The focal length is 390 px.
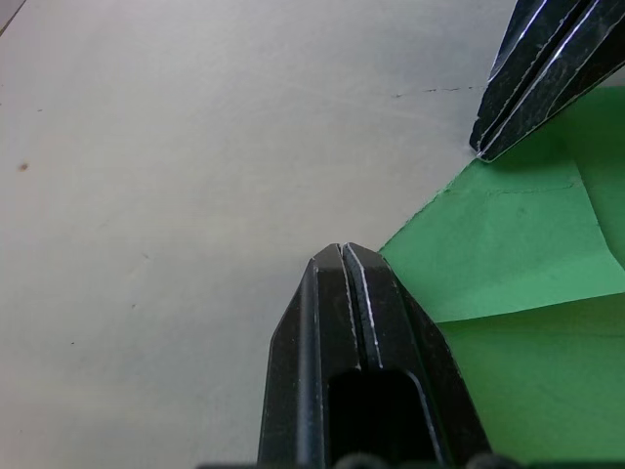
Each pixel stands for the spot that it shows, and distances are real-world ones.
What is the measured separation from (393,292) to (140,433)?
0.235ft

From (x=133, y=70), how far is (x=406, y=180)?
0.108 m

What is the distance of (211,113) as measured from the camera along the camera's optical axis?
0.129 metres

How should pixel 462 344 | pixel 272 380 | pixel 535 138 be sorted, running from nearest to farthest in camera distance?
pixel 272 380
pixel 462 344
pixel 535 138

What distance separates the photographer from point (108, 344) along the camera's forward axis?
0.102 m

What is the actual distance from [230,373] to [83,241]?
0.063 meters

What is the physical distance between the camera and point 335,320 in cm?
6.4

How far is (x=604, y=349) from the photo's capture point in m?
0.084

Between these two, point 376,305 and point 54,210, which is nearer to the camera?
point 376,305

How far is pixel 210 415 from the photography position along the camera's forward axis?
0.091m

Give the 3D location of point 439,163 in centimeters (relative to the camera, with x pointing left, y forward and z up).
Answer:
(-3.6, 10.9, 2.0)

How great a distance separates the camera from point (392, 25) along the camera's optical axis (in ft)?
0.429

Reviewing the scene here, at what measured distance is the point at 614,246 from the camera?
9.1 centimetres

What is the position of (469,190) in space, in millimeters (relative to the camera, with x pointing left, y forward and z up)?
(-43, 106, 12)

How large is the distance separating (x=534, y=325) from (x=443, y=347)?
1.29 inches

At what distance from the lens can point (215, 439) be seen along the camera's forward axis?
8.9 cm

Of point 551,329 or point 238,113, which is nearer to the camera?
point 551,329

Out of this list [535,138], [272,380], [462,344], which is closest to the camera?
[272,380]

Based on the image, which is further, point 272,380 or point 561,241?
point 561,241

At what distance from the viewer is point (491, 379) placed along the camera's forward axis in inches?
3.16

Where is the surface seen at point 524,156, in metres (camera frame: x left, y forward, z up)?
(-0.060, 0.107, 0.022)

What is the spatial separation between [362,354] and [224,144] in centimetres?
8.7

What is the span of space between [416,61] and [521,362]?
0.094m
